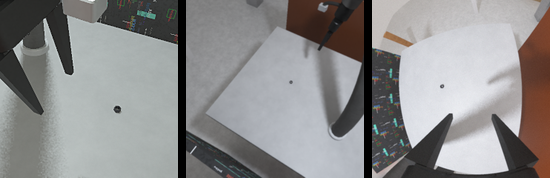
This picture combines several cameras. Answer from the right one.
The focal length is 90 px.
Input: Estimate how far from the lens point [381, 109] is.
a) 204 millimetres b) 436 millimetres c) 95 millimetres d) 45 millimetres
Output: b)
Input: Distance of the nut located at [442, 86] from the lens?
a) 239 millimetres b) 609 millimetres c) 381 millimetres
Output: c)
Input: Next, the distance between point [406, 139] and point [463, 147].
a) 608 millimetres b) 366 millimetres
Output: a)
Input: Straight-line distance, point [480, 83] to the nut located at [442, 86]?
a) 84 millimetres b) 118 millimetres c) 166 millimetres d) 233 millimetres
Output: c)
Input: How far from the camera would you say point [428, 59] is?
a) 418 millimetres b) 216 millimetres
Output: a)
